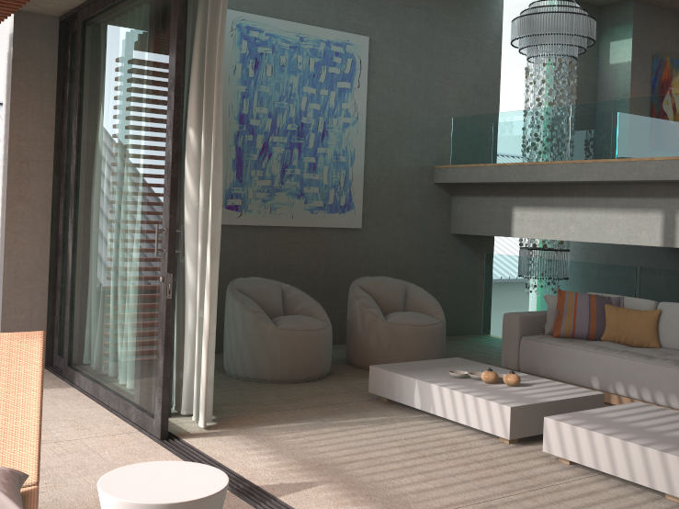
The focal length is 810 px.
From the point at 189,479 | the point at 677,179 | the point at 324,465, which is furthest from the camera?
the point at 677,179

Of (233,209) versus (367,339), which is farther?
(233,209)

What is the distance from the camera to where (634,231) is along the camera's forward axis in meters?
7.40

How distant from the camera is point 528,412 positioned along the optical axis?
5.08 m

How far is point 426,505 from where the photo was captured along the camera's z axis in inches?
156

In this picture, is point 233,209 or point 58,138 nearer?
point 58,138

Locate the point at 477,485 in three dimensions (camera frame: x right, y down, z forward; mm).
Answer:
(716, 1197, 4283)

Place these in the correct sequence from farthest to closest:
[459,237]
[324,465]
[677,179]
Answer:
[459,237] > [677,179] > [324,465]

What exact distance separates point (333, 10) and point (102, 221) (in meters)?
3.75

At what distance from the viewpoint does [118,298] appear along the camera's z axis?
18.2 feet

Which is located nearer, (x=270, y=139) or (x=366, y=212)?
(x=270, y=139)

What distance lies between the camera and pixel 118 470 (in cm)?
314

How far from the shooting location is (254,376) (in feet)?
21.6

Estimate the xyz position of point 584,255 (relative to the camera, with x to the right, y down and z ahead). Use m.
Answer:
(3.00, 0.01, 9.91)

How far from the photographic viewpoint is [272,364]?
21.5 ft

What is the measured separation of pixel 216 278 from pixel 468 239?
4.97 meters

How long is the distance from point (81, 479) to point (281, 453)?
1.10m

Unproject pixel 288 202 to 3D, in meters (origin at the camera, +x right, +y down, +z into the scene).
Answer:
(-0.52, -0.52, 8.13)

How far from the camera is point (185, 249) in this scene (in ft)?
17.6

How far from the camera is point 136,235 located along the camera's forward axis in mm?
5290

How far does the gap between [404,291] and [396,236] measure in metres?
1.24

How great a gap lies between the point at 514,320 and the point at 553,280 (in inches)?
79.6

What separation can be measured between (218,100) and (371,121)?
12.3 ft
